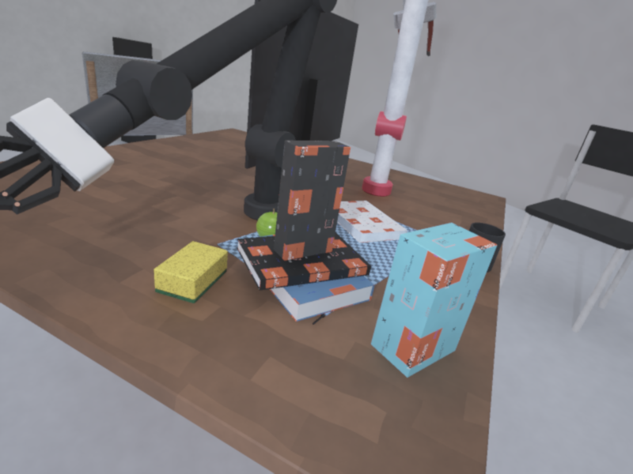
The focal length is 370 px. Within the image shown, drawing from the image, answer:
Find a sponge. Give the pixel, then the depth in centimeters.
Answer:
(191, 272), 52.2 centimeters

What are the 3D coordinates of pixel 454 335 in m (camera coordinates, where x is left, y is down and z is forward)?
(-0.180, 0.128, 0.485)

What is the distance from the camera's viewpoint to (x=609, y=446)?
45.69 inches

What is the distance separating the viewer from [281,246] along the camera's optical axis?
1.873 ft

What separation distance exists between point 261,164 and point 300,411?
1.687 feet

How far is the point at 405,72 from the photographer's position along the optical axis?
3.034ft

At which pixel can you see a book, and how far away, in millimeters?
[300,268], 556 millimeters

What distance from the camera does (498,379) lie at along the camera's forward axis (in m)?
1.356

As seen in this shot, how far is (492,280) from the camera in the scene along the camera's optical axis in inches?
28.05

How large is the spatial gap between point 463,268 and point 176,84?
0.464 metres

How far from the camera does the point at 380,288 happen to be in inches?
24.73

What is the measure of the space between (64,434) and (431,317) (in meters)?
1.032

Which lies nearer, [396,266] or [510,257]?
[396,266]

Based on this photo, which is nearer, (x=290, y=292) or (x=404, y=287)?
(x=404, y=287)

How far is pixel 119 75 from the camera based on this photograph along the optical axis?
0.537 meters

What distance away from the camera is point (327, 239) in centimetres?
60.0

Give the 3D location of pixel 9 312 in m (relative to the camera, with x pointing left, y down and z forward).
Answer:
(1.083, 0.266, 1.311)

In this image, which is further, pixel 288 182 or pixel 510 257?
pixel 510 257

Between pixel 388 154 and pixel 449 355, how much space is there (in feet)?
2.170

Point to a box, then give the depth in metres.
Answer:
[430, 295], 0.406 metres
